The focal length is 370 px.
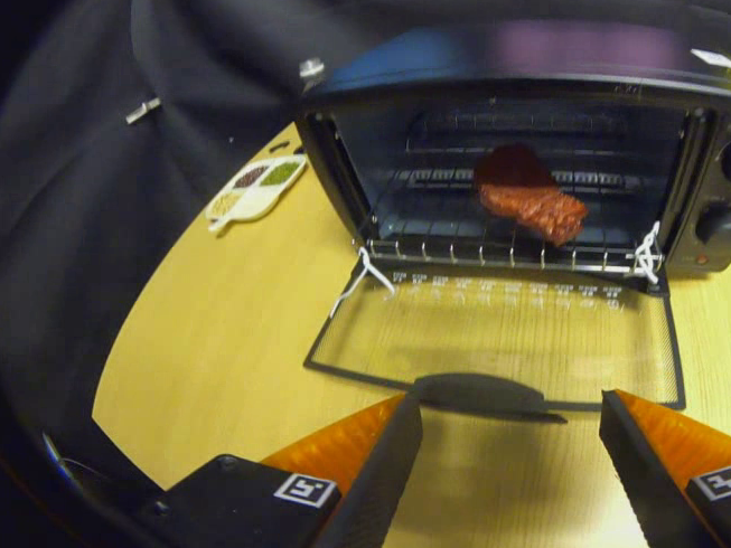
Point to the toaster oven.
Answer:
[551,160]

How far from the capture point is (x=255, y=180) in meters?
0.574

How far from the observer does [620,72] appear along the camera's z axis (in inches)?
5.03

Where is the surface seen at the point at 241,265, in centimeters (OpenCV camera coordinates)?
(-16.2, -0.9, 45.2)

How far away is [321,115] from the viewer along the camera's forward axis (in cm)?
22.5

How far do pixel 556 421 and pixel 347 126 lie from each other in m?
0.274

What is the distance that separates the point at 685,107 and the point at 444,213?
0.783 ft

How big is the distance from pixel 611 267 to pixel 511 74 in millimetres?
167

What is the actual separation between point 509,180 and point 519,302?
10.9 centimetres

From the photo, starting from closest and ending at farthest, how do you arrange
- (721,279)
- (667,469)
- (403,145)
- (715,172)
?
(667,469) < (715,172) < (721,279) < (403,145)

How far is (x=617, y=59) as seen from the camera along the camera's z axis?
14.0 cm

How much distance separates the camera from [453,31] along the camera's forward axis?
10.16 inches

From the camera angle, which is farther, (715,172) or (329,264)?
(329,264)

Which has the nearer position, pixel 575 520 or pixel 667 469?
pixel 667 469

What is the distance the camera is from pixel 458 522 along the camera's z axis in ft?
0.603

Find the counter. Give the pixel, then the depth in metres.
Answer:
(227, 338), 0.384 metres

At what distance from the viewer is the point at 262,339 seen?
0.360 m

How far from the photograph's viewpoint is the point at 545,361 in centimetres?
22.8

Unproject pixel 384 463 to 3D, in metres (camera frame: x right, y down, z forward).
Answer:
(0.000, 0.068, 0.103)
